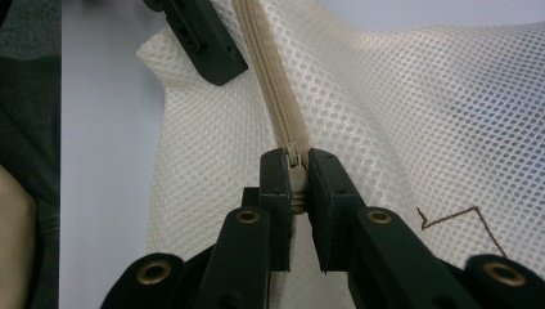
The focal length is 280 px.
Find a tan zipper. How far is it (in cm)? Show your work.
Location: (270, 83)
Endpoints: (265, 100), (292, 91)
Span in pixels = √((292 − 265)² + (100 − 91)²) = 28 px
Real span ≈ 1.1 cm
Depth = focal length × real span / span in pixels = 280 × 1.1 / 28 = 11.0 cm
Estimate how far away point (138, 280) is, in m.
0.053
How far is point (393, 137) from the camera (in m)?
0.176
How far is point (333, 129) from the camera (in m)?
0.107
